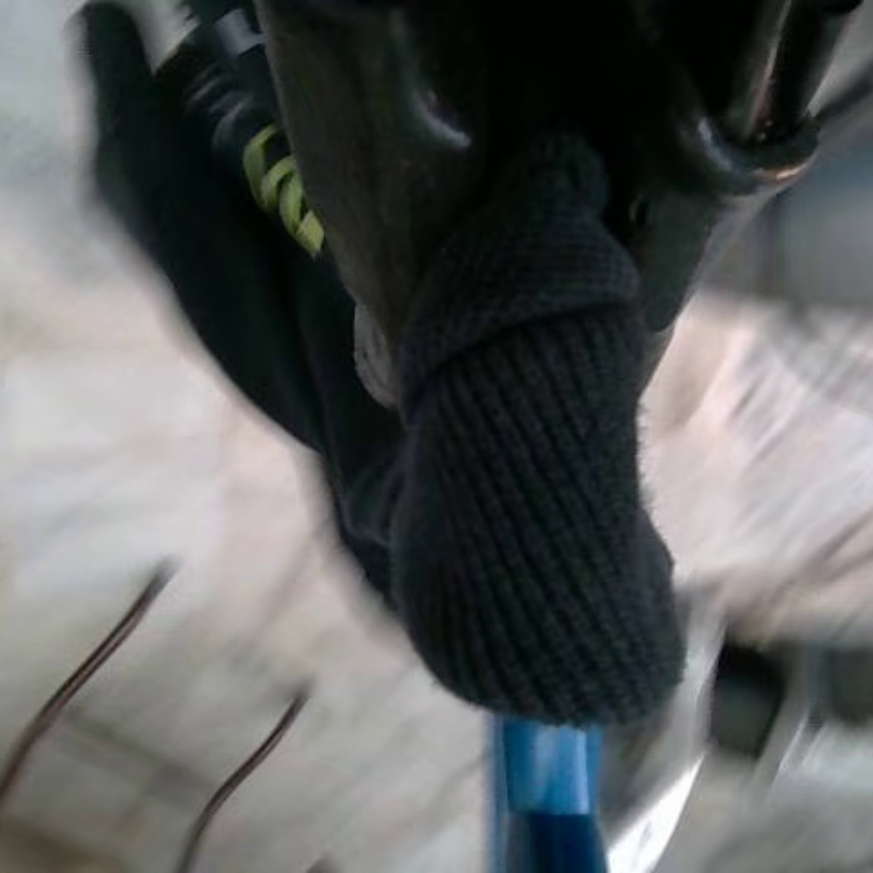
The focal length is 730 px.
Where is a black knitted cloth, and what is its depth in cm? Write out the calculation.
Position in the image: (533, 564)
Endpoints: (489, 201), (549, 720)
Apparent size = √((549 − 489)² + (720 − 201)²) = 522 px
Actual size ≈ 3.9 cm
Depth = focal length × actual size / apparent size = 730 × 3.9 / 522 = 5.5 cm
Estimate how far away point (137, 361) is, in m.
0.832
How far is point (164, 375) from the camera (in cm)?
85.0
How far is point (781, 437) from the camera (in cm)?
122.0
